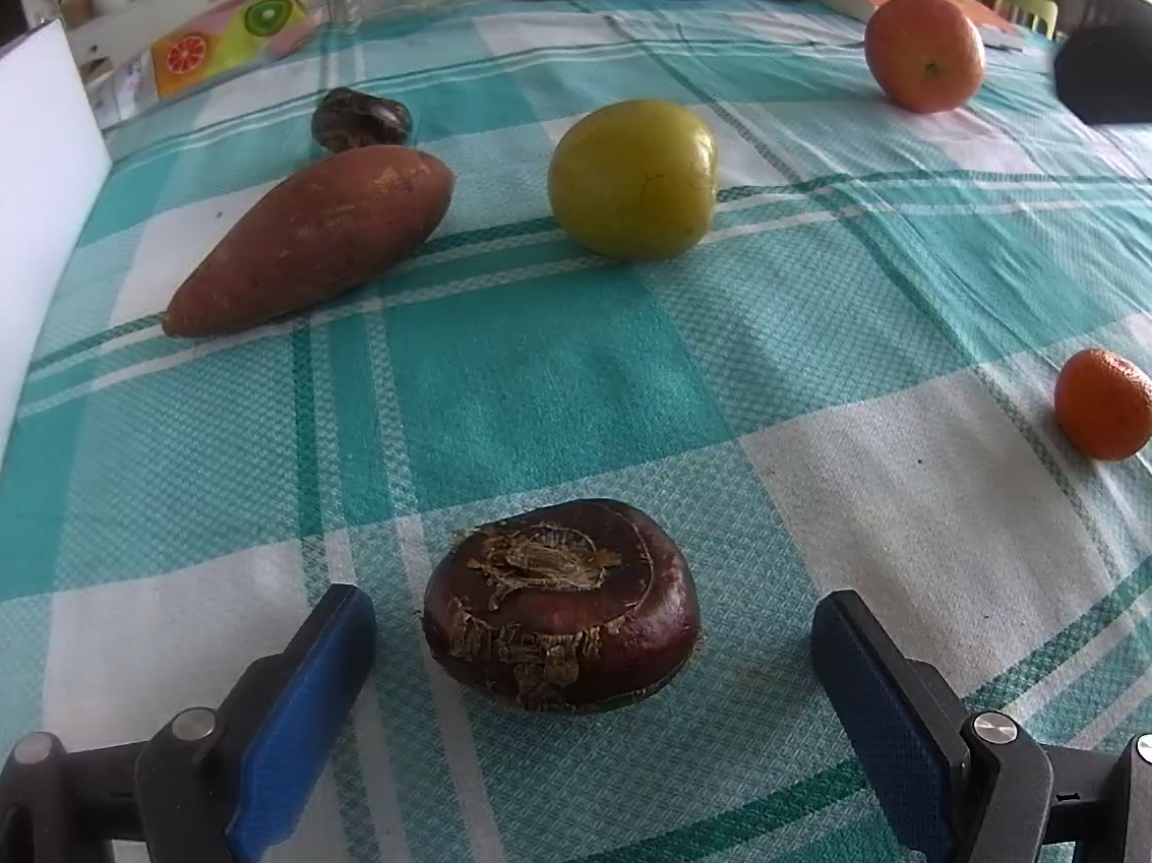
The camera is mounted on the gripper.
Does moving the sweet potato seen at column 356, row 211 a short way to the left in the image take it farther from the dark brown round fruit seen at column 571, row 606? Yes
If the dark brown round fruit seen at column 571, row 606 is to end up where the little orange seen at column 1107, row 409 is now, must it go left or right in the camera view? Right
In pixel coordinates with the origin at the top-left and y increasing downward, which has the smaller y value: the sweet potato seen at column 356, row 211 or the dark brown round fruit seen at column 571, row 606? The sweet potato
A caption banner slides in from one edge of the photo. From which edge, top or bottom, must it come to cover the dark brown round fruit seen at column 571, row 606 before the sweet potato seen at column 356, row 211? Bottom
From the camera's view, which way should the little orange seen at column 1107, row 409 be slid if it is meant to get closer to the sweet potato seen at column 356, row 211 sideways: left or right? Left
